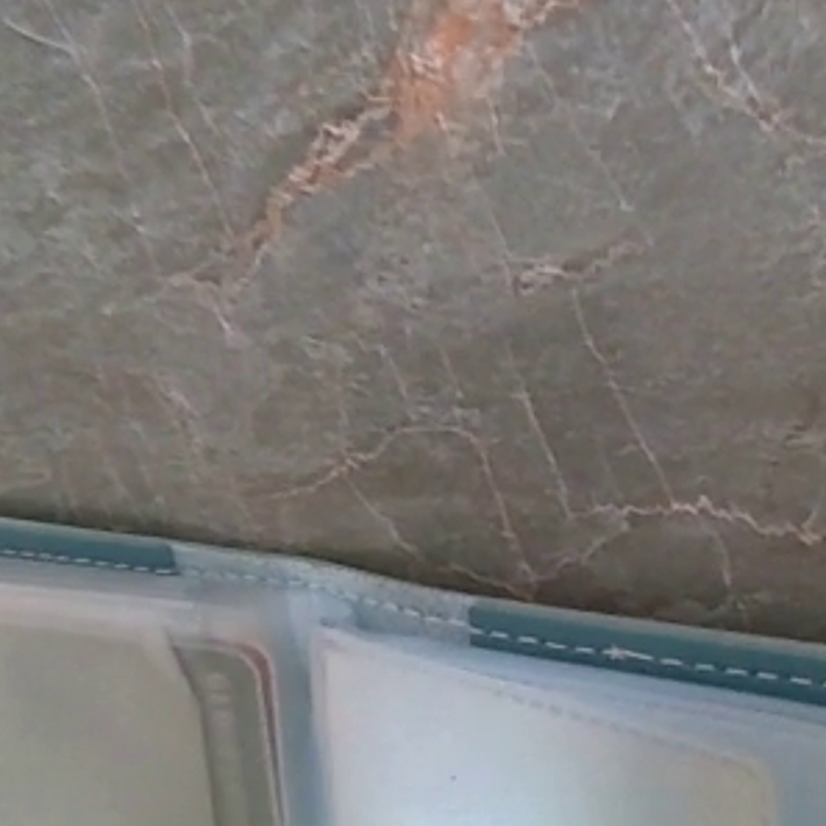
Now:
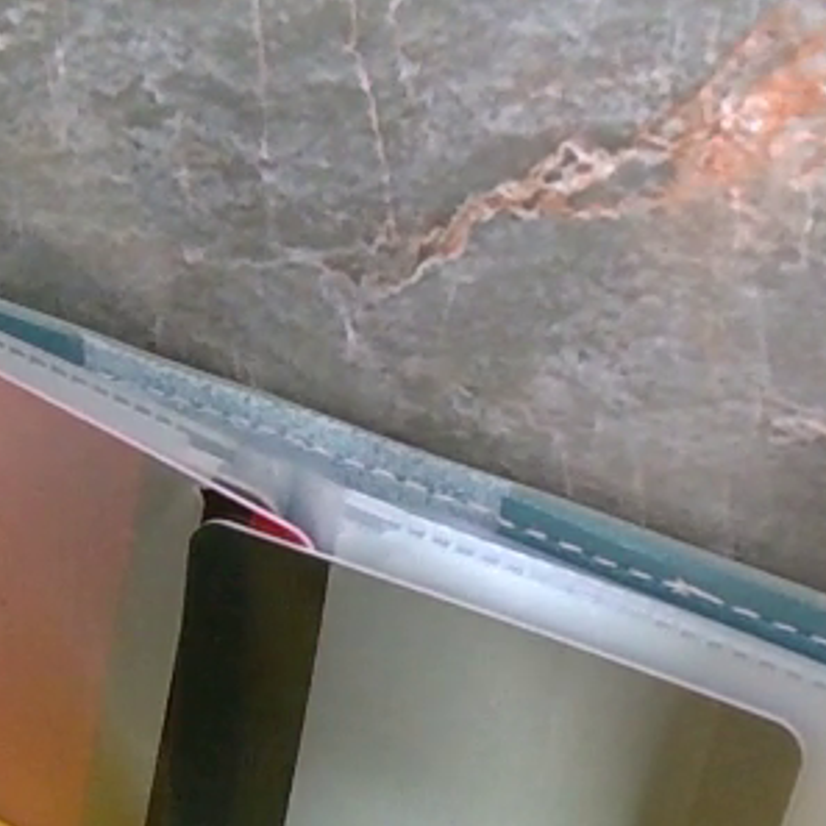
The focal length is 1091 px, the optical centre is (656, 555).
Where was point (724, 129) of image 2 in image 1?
[419, 73]
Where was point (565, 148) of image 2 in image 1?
[323, 129]
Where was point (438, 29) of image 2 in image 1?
[219, 77]
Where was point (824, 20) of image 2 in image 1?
out of view
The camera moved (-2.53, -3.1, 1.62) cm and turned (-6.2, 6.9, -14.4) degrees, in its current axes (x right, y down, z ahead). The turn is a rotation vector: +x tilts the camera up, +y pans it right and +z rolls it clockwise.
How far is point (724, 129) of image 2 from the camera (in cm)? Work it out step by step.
Match in image 1: (419, 73)
Lens distortion: small
With the camera's turn undone = (419, 73) rotated by (6.2, -6.9, 14.4) degrees = (416, -157)
Parallax in x = 416 - 724 = -308 px
Pixels from centre = 416 - 656 = -240 px
Depth = (focal length × move right - pixels from centre × move ahead) / parallax = (1091 × (-2.53) - (-240) × 1.62) / (-308) = (-2760.23 - (-388.8)) / (-308) = -2371.43 / (-308) = 7.7 cm
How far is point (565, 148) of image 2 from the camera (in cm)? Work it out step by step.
Match in image 1: (323, 129)
Lens distortion: small
With the camera's turn undone = (323, 129) rotated by (6.2, -6.9, 14.4) degrees = (297, -129)
Parallax in y = -129 - 148 = -277 px
Pixels from centre = -129 - 555 = -684 px
Depth = (focal length × move down - pixels from centre × move ahead) / parallax = (1091 × (-3.1) - (-684) × 1.62) / (-277) = (-3382.1 - (-1108.08)) / (-277) = -2274.02 / (-277) = 8.2 cm
